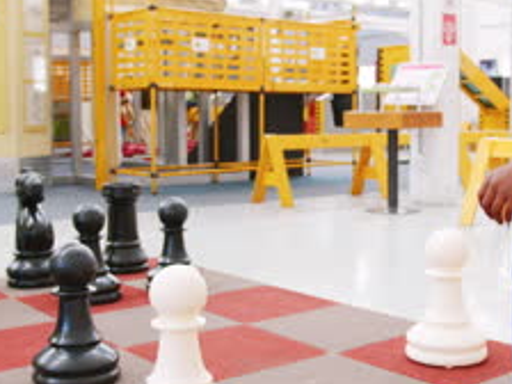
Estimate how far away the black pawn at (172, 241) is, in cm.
365.0
